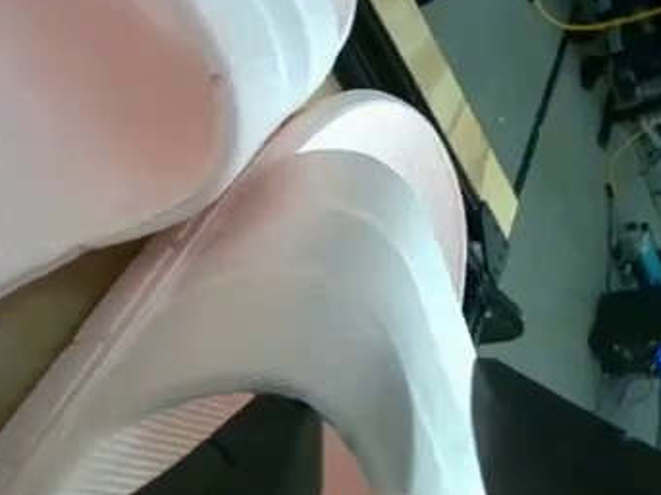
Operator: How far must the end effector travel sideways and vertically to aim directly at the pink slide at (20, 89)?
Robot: I'd say 6.6 centimetres left and 4.8 centimetres up.
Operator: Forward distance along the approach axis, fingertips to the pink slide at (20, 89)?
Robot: 1.3 centimetres more.
